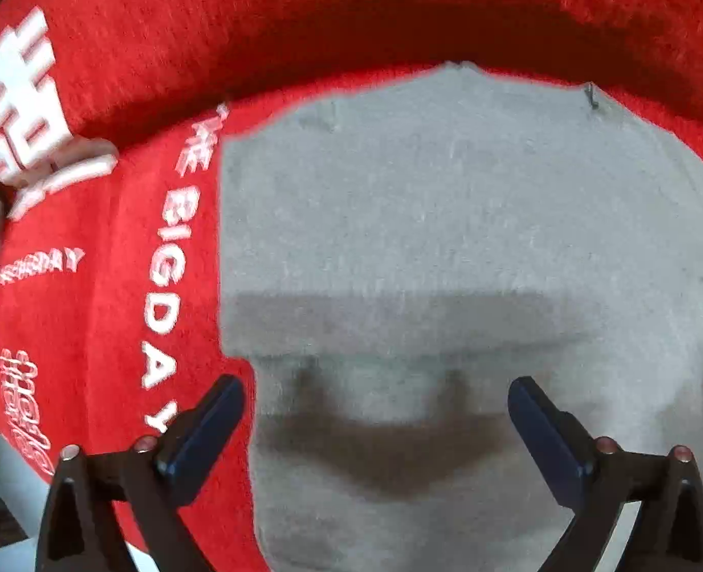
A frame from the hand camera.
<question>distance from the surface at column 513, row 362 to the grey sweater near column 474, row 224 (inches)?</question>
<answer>Approximately 3.2 inches.</answer>
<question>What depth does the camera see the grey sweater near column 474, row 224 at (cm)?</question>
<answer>The depth is 16.9 centimetres.</answer>
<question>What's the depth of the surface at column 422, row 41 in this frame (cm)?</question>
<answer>Looks like 20.5 centimetres.</answer>
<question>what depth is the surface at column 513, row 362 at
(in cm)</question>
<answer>14.7 centimetres, roughly.</answer>
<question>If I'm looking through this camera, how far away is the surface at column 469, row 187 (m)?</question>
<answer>The depth is 0.176 metres.</answer>
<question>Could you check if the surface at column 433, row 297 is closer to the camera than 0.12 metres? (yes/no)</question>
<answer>No.</answer>
